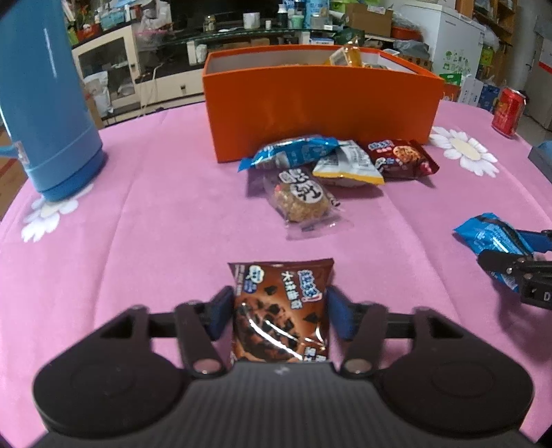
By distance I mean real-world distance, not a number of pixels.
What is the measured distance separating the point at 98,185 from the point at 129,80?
152.9cm

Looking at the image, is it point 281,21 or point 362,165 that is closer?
point 362,165

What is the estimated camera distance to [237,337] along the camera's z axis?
123mm

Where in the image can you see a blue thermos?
[45,103]

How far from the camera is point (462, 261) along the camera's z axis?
18.3 cm

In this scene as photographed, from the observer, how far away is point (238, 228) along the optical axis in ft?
0.692

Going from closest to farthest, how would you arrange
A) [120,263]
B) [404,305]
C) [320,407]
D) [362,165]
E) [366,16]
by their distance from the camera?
[320,407] < [404,305] < [120,263] < [362,165] < [366,16]

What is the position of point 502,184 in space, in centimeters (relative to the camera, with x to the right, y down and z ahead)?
(31.0, -6.4, 26.3)

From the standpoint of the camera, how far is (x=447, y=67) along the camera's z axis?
1.327m

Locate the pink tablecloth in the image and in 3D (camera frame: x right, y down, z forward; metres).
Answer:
(138, 241), at (-0.129, 0.011, 0.202)

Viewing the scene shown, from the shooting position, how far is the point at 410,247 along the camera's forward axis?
0.195 m

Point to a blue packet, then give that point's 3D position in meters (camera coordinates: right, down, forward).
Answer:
(293, 152), at (0.008, -0.068, 0.220)

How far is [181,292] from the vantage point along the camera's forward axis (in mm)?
171

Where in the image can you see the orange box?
(321, 107)

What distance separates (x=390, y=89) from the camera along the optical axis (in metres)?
0.239

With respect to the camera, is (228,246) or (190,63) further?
(190,63)

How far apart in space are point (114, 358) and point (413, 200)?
0.261m

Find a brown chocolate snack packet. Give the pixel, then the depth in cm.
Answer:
(281, 310), 13.0 cm

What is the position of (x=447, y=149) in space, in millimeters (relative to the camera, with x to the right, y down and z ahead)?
(239, -117, 310)

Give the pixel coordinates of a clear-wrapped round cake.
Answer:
[300, 198]

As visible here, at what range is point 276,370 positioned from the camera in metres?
0.059

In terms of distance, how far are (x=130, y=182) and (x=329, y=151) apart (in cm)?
22.7

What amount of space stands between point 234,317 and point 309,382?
0.269 ft
